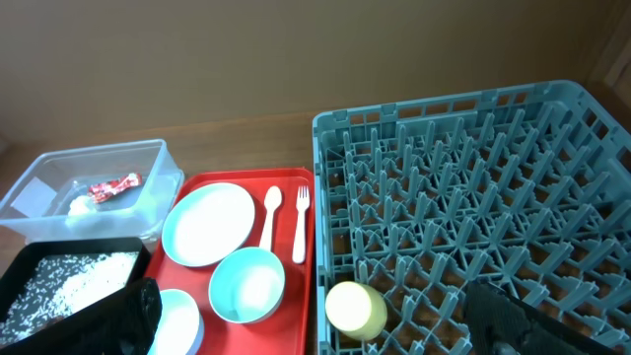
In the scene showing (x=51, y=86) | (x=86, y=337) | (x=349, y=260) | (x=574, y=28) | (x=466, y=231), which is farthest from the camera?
(x=51, y=86)

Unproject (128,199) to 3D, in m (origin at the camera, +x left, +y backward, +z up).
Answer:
(0.408, -0.706, -0.051)

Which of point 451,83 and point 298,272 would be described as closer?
point 298,272

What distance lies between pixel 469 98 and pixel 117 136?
2.909ft

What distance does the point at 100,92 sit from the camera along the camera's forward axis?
2.609ft

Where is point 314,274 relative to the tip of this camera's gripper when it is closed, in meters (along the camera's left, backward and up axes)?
(-0.003, -0.430, -0.126)

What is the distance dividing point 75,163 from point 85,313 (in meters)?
0.82

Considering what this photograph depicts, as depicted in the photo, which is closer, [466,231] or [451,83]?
[466,231]

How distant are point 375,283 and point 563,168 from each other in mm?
397

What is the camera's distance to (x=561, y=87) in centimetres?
58.9

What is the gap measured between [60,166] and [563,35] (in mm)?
1124

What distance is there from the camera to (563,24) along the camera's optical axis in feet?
2.07

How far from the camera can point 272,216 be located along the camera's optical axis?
60.6 centimetres

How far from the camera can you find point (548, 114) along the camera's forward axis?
1.998 feet

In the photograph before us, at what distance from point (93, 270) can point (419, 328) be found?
58.7cm

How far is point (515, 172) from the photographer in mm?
567

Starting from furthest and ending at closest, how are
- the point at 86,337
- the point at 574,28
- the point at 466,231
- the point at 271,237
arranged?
the point at 574,28
the point at 271,237
the point at 466,231
the point at 86,337

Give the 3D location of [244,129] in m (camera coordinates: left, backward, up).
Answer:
(0.173, -0.809, 0.118)

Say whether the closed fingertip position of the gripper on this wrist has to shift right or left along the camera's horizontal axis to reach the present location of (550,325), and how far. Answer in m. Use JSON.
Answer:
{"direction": "right", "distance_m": 0.050}

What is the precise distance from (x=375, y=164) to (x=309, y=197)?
147 millimetres

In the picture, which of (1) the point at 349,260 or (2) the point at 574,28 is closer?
(1) the point at 349,260

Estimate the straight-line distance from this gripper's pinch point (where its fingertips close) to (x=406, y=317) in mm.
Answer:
404

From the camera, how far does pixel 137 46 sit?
0.70 m

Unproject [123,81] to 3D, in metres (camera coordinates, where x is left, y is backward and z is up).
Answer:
(0.458, -0.770, 0.231)

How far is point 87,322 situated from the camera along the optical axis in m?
0.07

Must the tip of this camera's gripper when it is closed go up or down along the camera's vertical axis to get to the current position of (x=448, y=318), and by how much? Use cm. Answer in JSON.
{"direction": "down", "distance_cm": 16.0}

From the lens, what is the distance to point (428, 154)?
630 mm
